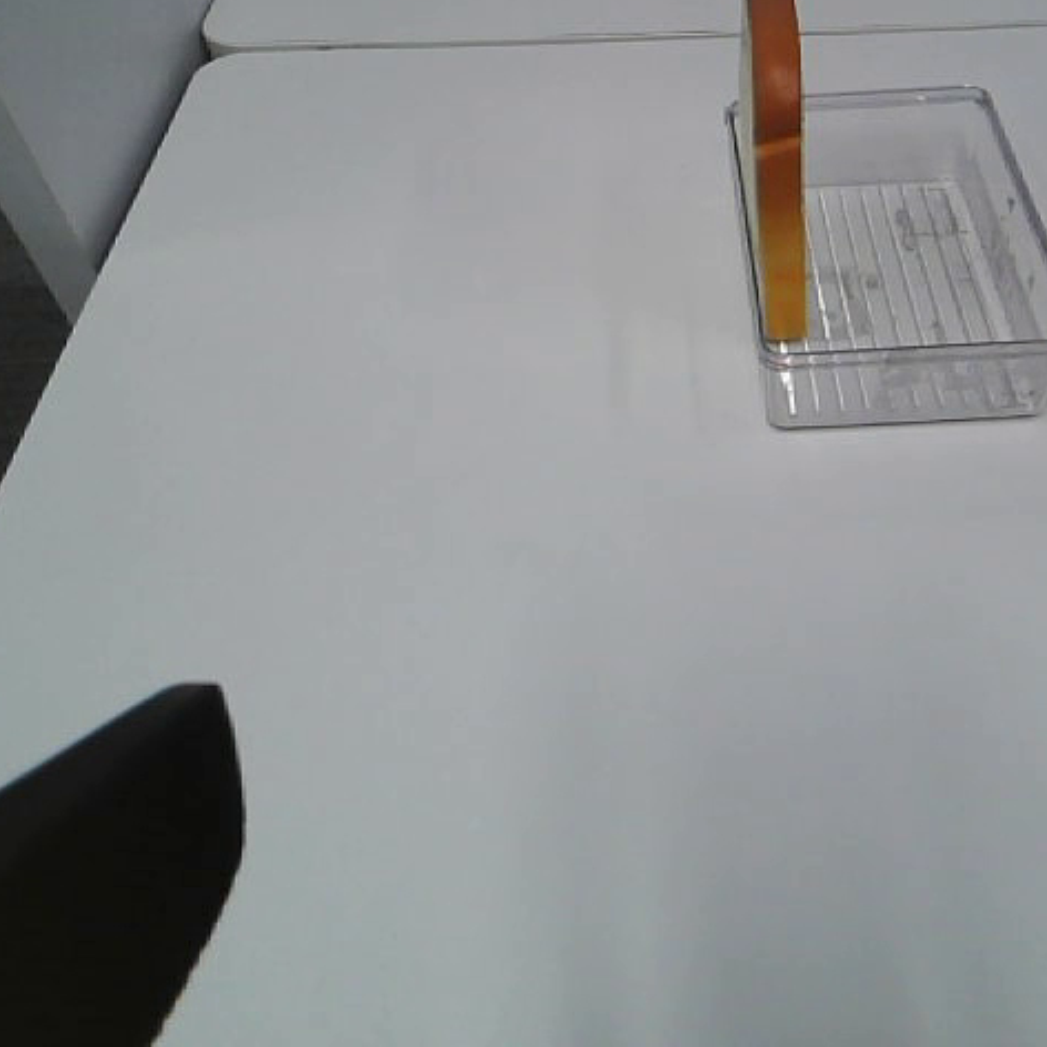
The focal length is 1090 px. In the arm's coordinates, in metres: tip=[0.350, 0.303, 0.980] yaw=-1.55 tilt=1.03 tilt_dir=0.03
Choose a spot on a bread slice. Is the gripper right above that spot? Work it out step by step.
Bread slice: pixel (773, 94)
Where the gripper would land: below the image
Error right in the image ≈ 0.039 m
Error up in the image ≈ 0.335 m
Image right, in the arm's axes = (cos(yaw), sin(yaw)) = (cos(-1.55), sin(-1.55)) = (0.021, -1.000)
Image up, in the arm's axes = (-sin(yaw), cos(yaw)) = (1.000, 0.021)
Move = error right × image right + error up × image up = 0.039 × (0.021, -1.000) + 0.335 × (1.000, 0.021) = (0.336, -0.032) m
New position = tip + move = (0.350, 0.303) + (0.336, -0.032) = (0.686, 0.271) m
Length of the move = √(0.336² + (-0.032)²) = 0.338 m
Lined up (within 0.02 m)? 0.338 ≥ 0.02, so no
